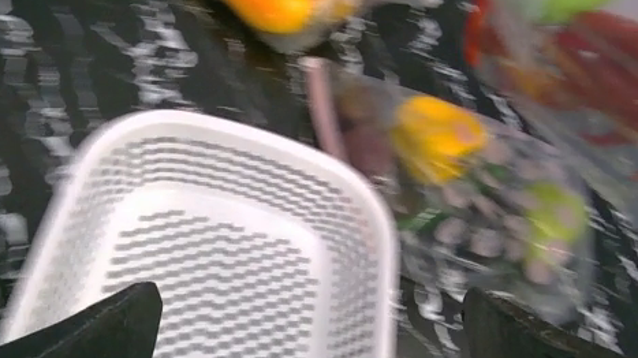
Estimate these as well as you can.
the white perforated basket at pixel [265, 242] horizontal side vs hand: left
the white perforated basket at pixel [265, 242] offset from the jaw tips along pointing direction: 22cm
